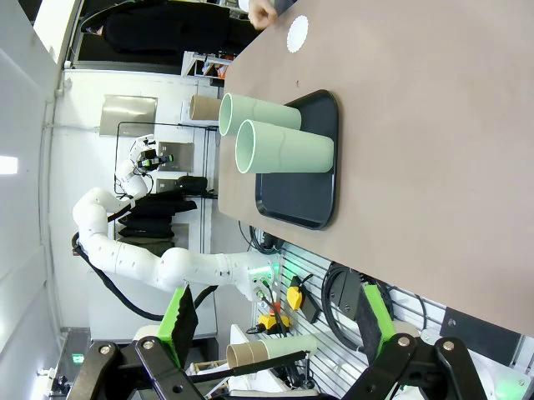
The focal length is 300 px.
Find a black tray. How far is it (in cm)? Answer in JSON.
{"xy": [299, 199], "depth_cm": 63.1}
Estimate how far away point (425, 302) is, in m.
0.492
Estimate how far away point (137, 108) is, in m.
3.812
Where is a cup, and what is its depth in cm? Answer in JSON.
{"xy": [238, 108], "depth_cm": 54.3}
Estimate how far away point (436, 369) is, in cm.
8.4
